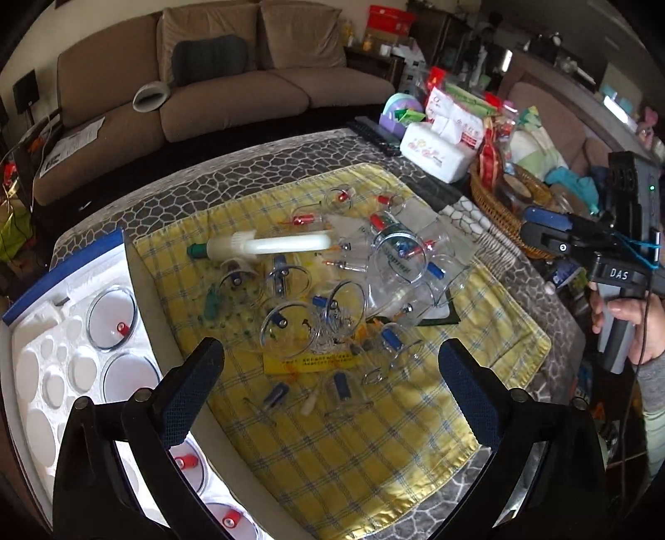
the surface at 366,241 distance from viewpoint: 376 mm
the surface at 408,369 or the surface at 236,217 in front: the surface at 408,369
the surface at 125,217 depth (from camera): 366 mm
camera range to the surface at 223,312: 293 mm
